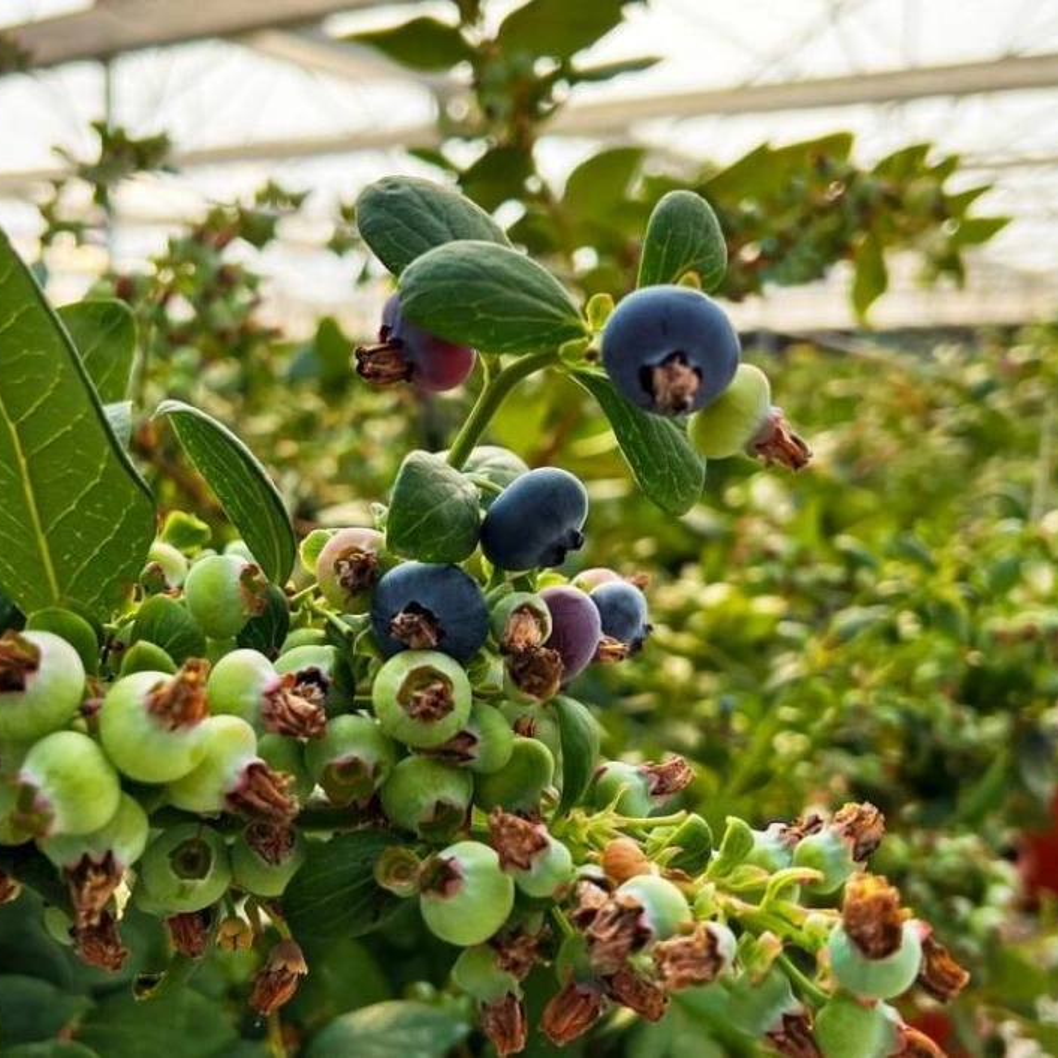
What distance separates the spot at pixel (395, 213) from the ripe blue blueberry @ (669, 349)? 4.2 cm
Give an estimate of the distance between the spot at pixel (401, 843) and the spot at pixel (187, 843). 2.7 cm
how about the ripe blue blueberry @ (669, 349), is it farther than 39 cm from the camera nope
